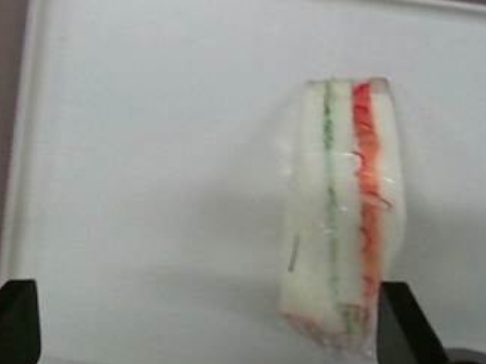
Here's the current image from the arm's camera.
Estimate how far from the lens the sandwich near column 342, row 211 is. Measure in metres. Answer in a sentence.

Looking through the camera, the sandwich near column 342, row 211 is about 0.298 metres away.

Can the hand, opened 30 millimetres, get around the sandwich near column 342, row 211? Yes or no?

no

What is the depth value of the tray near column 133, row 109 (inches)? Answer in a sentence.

Seen from the camera, the tray near column 133, row 109 lies at a depth of 13.6 inches.

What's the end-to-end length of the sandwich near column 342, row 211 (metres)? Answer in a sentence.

At full length, the sandwich near column 342, row 211 measures close to 0.147 metres.

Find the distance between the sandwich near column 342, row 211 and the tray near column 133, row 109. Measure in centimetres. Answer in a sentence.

The direct distance between the sandwich near column 342, row 211 and the tray near column 133, row 109 works out to 13.7 centimetres.

